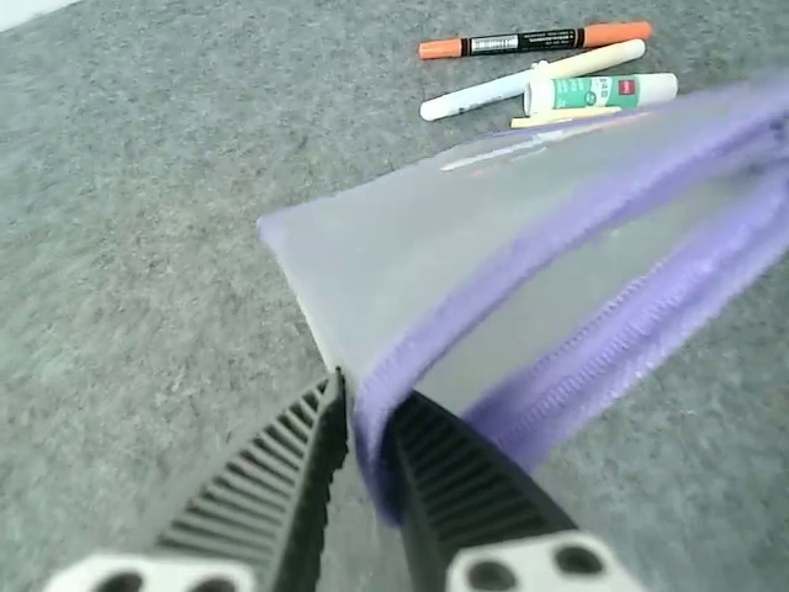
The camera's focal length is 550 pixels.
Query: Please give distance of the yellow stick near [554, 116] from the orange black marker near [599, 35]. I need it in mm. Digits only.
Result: 70
